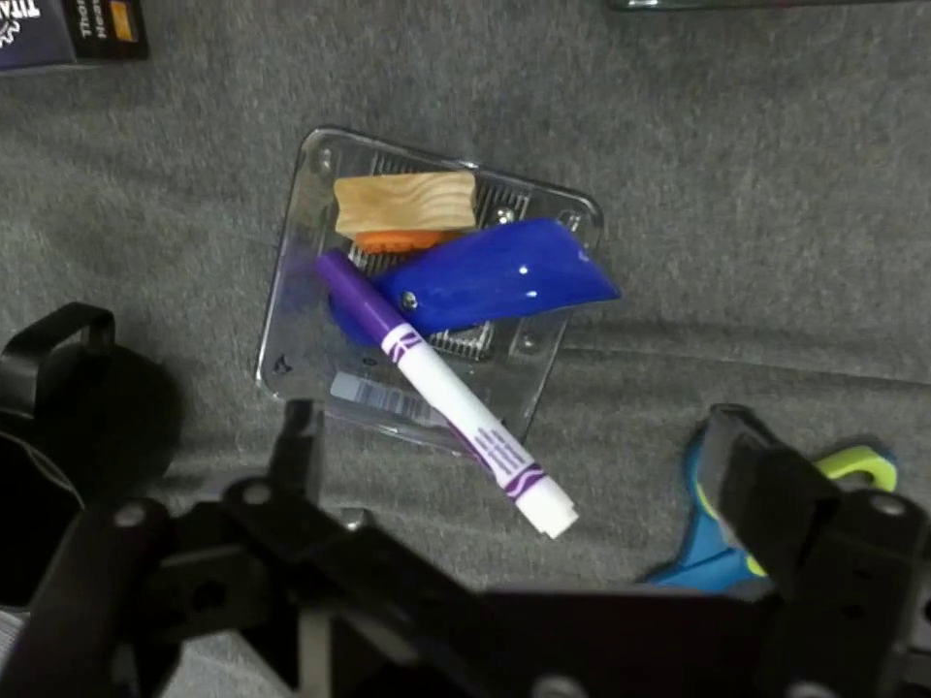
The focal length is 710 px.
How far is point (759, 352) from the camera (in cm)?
31.1
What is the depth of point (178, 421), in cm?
36.3
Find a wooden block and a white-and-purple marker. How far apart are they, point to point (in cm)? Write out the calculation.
Wooden block: pixel (406, 203), depth ≈ 25.6 cm
White-and-purple marker: pixel (445, 388), depth ≈ 26.0 cm
Difference in the image plane ≈ 6.8 cm
Depth difference = 26.0 - 25.6 = 0.4 cm
Total distance = sqrt(difference in the image plane^2 + depth difference^2) = sqrt(6.8^2 + 0.4^2) = 6.8 cm
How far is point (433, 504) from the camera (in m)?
0.363
